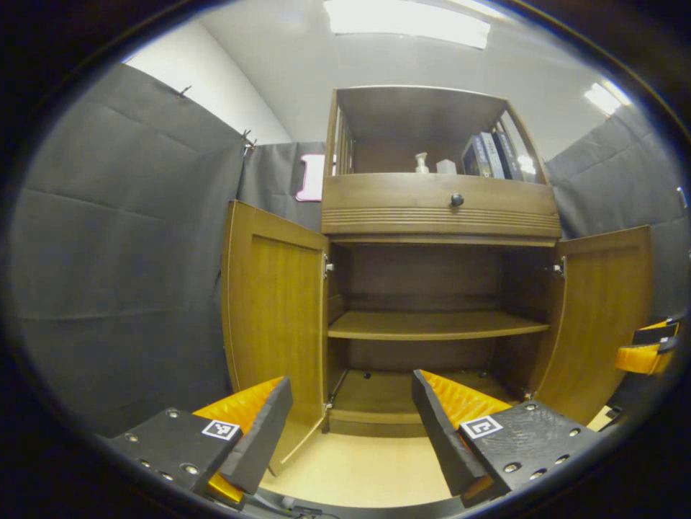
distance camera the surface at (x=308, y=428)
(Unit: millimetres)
406 mm.

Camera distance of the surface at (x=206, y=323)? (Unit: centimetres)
89.3 cm.

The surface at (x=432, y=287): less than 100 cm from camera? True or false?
True.

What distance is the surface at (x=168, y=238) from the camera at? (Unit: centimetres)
78.3 cm.

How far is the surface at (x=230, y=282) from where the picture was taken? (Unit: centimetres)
23.3 cm.

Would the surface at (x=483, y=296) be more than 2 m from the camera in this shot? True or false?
False.

